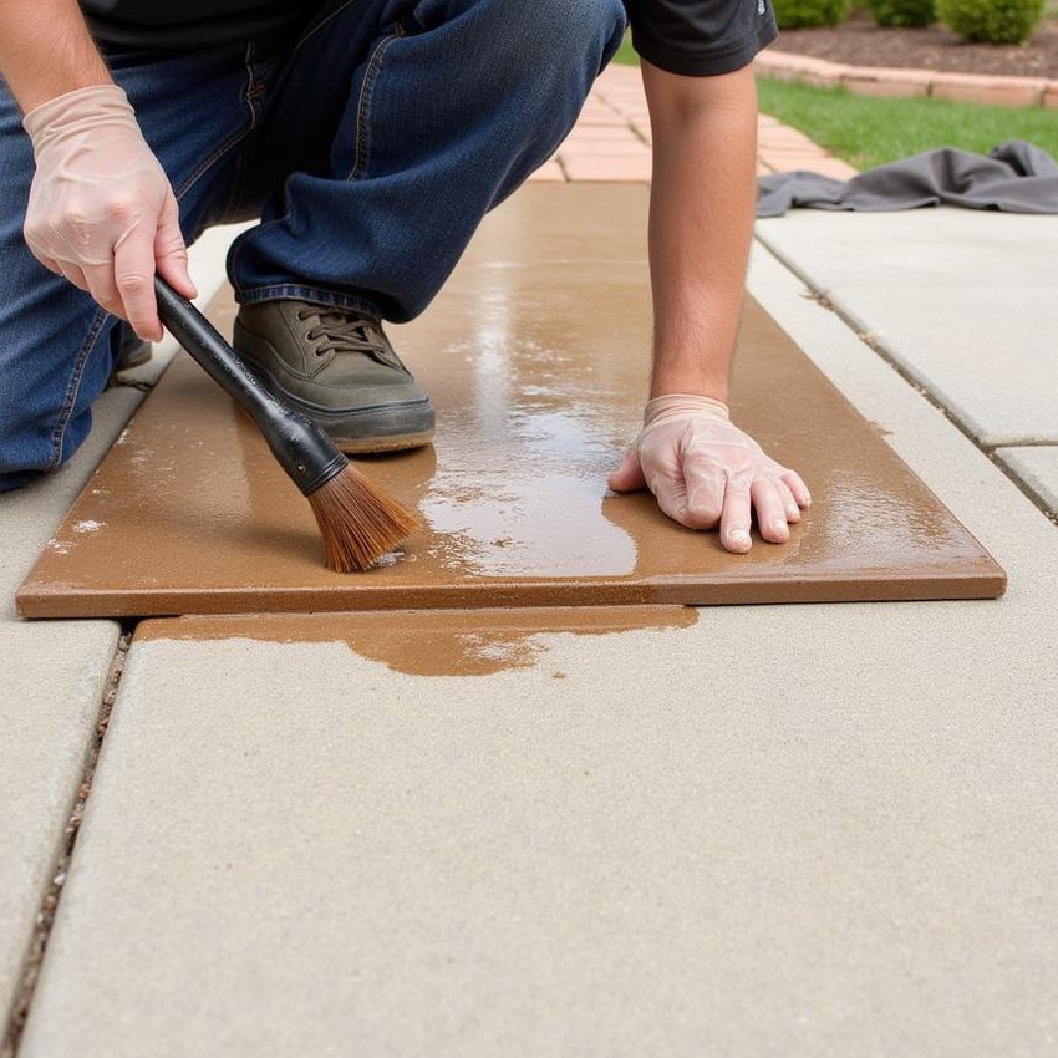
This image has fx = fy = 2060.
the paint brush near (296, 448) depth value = 1.4 m
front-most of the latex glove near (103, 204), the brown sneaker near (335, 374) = the latex glove
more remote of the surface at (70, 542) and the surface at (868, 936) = the surface at (70, 542)
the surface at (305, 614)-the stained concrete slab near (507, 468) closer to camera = the surface at (305, 614)
